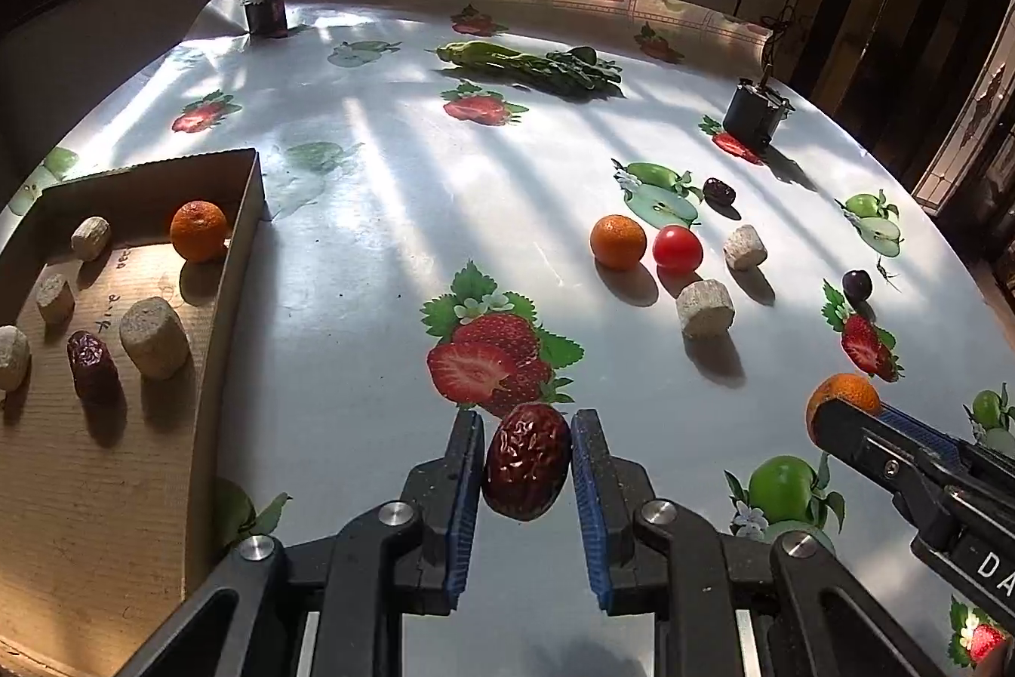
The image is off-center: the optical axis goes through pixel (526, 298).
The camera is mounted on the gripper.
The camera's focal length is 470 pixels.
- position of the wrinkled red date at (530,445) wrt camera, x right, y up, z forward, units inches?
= (0.0, -1.4, 4.4)
